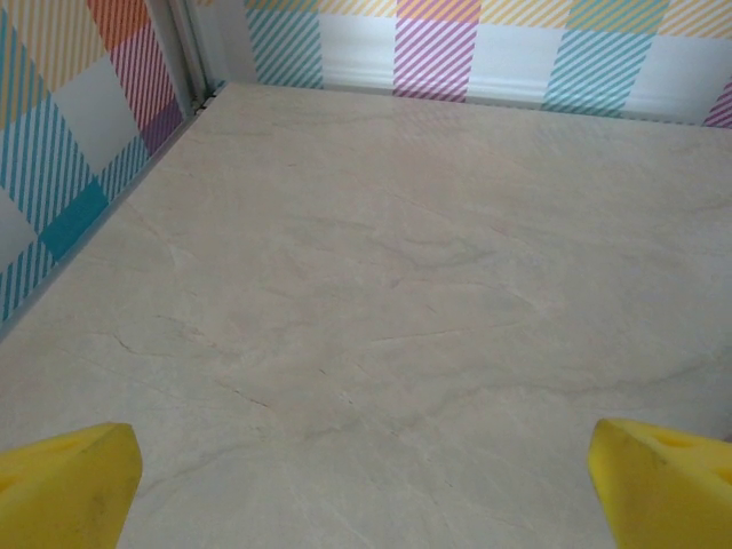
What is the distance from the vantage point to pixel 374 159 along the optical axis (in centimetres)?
44.3

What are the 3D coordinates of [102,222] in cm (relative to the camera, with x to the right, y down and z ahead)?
(-22.4, -4.7, 38.9)

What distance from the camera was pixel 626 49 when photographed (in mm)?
460

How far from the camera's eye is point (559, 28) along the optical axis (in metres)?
0.459

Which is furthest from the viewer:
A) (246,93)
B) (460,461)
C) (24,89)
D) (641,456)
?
(246,93)

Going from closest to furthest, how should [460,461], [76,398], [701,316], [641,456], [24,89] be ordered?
[641,456], [460,461], [76,398], [701,316], [24,89]

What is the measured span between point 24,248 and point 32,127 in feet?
0.338

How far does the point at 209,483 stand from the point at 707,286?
0.366 m

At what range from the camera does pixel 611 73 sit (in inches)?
18.85

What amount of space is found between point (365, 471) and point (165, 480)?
0.361 ft

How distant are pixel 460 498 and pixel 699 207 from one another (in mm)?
338

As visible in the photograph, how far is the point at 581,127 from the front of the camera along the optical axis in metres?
0.476

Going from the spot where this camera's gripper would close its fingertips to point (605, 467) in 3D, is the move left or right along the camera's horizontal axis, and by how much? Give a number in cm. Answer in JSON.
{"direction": "right", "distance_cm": 4.8}

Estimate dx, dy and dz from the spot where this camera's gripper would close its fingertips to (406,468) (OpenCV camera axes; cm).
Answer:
(2.5, 7.1, 15.5)

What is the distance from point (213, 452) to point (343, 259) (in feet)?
0.547

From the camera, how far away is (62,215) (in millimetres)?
419

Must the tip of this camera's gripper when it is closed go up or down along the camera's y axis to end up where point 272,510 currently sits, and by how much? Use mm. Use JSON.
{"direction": "down", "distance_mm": 88}

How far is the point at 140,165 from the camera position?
518 mm

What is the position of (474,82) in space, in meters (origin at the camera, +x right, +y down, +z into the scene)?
(0.132, -0.223, 0.516)

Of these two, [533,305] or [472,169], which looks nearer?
[533,305]

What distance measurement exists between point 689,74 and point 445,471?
488mm

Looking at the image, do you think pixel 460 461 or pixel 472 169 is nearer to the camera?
pixel 460 461

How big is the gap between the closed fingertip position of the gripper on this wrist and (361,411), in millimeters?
183

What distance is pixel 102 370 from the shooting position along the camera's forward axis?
0.955 ft

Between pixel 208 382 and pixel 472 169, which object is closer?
pixel 208 382

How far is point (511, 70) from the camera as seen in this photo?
0.497 m

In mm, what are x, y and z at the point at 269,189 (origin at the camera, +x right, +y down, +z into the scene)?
(-83, -80, 414)
